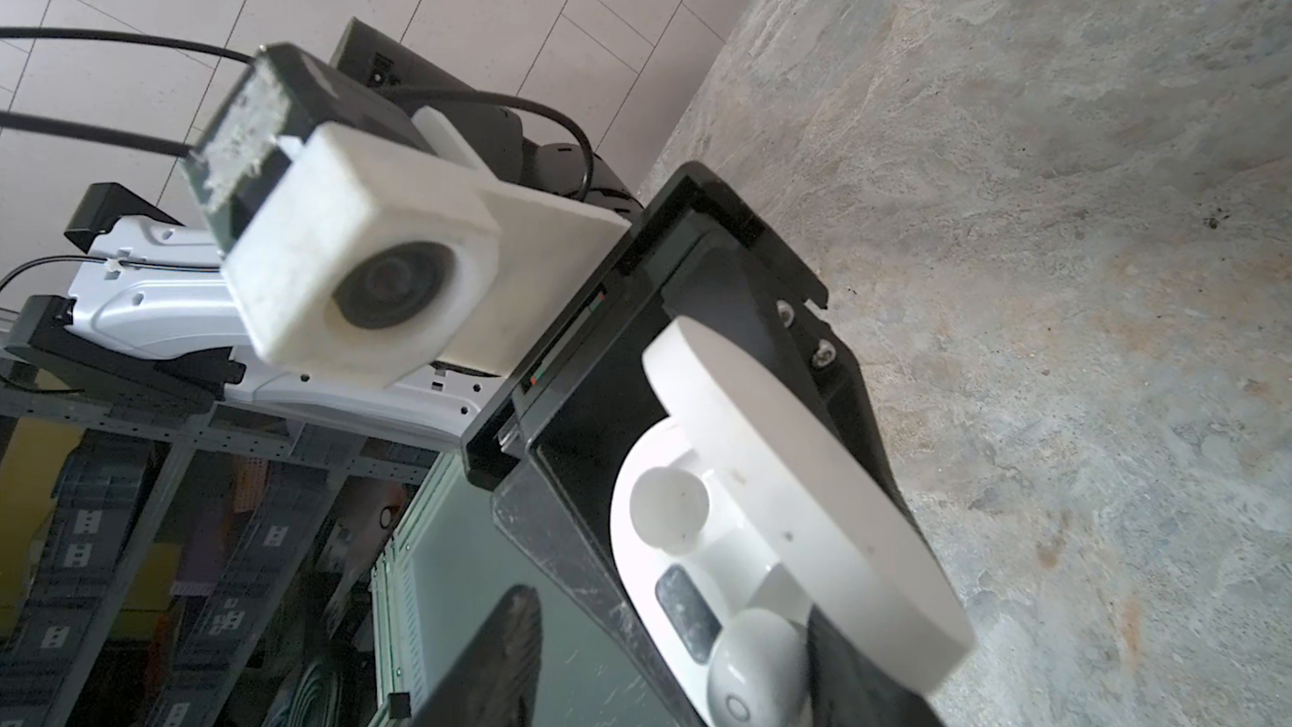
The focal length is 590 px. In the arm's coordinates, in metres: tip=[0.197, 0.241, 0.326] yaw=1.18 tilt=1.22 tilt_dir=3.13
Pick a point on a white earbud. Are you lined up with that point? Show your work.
White earbud: pixel (760, 656)
Spot straight below the gripper: (710, 628)
Error right in the image ≈ 0.010 m
Error up in the image ≈ -0.005 m
Image right, in the arm's axes = (cos(yaw), sin(yaw)) = (cos(1.18), sin(1.18)) = (0.381, 0.925)
Image up, in the arm's axes = (-sin(yaw), cos(yaw)) = (-0.925, 0.381)
Move = error right × image right + error up × image up = 0.010 × (0.381, 0.925) + (-0.005) × (-0.925, 0.381) = (0.008, 0.007) m
Target = tip + move = (0.197, 0.241) + (0.008, 0.007) = (0.205, 0.248) m
Length of the move = √(0.008² + 0.007²) = 0.011 m
Lined up (within 0.02 m)? 0.011 < 0.02, so yes
